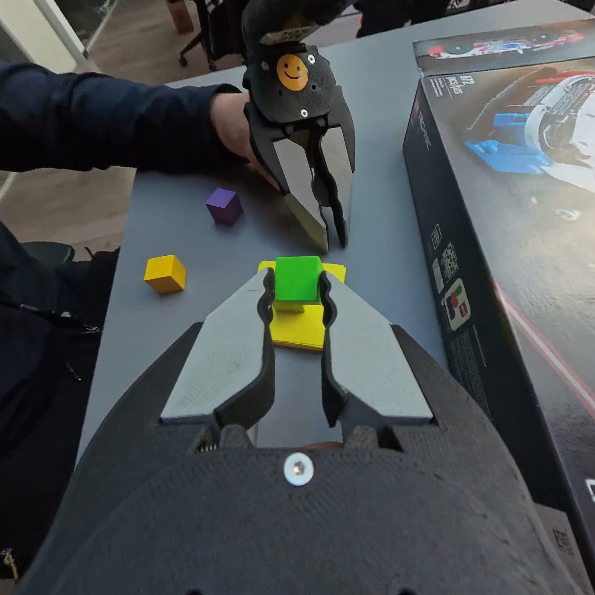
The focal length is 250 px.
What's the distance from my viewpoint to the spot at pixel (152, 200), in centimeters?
The camera is 31.6 cm from the spot at pixel (152, 200).
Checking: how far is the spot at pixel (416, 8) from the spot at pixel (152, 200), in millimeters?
About 1914 mm.
